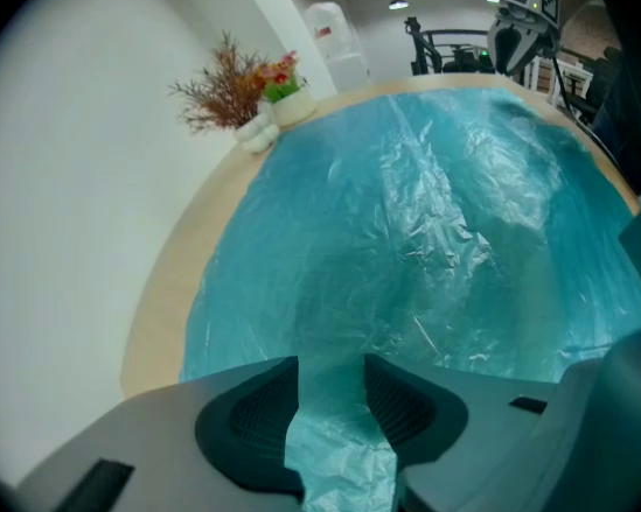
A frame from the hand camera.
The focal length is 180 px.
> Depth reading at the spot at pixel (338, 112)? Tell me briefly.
Depth: 356mm.
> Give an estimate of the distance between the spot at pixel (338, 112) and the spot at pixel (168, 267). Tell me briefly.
Roughly 534mm in a straight line.
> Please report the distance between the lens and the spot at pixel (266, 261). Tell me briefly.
That's 157mm.
